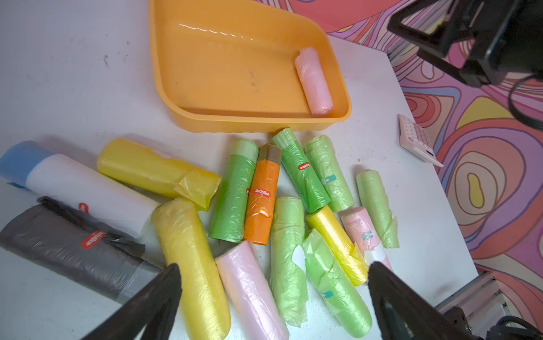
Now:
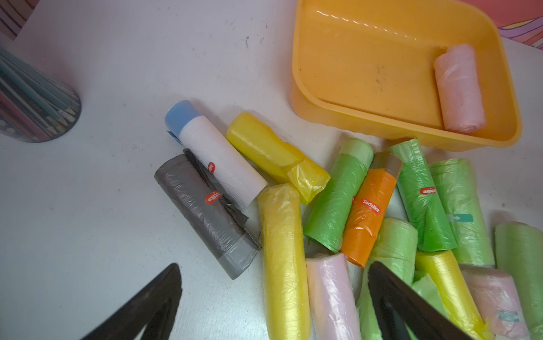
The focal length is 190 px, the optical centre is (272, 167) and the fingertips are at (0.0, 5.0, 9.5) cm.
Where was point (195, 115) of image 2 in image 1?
[46, 156]
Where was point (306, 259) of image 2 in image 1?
[214, 259]
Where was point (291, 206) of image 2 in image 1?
[186, 218]
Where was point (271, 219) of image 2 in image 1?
[167, 237]
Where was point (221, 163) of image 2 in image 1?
[95, 200]
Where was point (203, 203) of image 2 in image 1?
[80, 250]
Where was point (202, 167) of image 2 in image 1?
[72, 211]
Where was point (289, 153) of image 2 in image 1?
[174, 168]
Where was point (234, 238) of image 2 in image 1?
[129, 271]
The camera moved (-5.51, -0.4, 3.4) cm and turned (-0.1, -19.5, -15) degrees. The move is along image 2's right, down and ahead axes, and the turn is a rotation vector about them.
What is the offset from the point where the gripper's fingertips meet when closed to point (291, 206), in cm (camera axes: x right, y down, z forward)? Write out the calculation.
Same point in image 1: (186, 218)
Lens distortion: small
With the camera's turn undone = (186, 218) rotated by (0.1, 19.5, 15) degrees = (246, 199)
Parallax in x = 246 - 291 = -45 px
Pixels from centre = 246 - 272 = -26 px
Depth = (focal length * move right - pixels from centre * move ahead) / parallax = (190 * (-5.51) - (-26) * 3.4) / (-45) = (-1046.9 - (-88.4)) / (-45) = -958.5 / (-45) = 21.3 cm
Right of the camera ~ 2.1 cm
Down from the camera ~ 4.2 cm
Offset = (right, down, depth) - fingertips = (2.1, 4.2, 21.3) - (0.0, 5.0, 9.5) = (2.1, -0.8, 11.8) cm
Between the fingers? no
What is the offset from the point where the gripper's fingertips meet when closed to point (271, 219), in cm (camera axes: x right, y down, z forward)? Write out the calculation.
Same point in image 1: (167, 237)
Lens distortion: small
With the camera's turn undone = (167, 237) rotated by (0.1, 19.5, 15) degrees = (228, 210)
Parallax in x = 228 - 271 = -43 px
Pixels from centre = 228 - 272 = -44 px
Depth = (focal length * move right - pixels from centre * move ahead) / parallax = (190 * (-5.51) - (-44) * 3.4) / (-43) = (-1046.9 - (-149.6)) / (-43) = -897.3 / (-43) = 20.9 cm
Right of the camera ~ -0.1 cm
Down from the camera ~ 5.4 cm
Offset = (right, down, depth) - fingertips = (-0.1, 5.4, 20.9) - (0.0, 5.0, 9.5) = (-0.1, 0.4, 11.4) cm
Between the fingers? no
